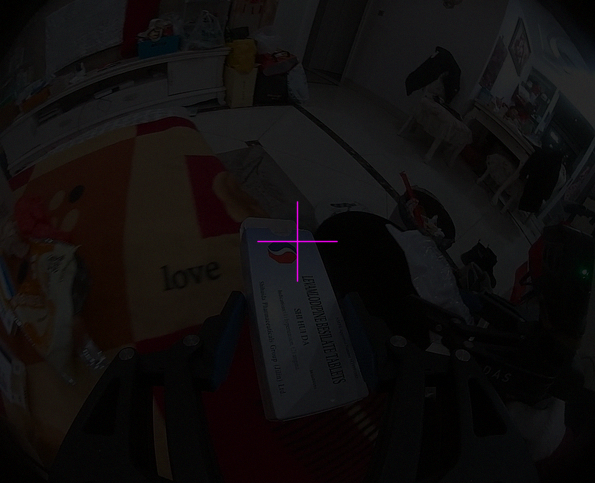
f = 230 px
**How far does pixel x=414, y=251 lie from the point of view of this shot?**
approx. 16.7 centimetres

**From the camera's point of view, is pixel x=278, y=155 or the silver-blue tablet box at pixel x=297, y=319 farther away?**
pixel x=278, y=155

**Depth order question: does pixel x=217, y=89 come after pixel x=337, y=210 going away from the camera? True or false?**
true

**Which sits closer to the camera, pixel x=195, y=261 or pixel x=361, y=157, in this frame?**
pixel x=195, y=261

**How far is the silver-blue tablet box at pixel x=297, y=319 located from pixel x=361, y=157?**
approx. 148.7 centimetres

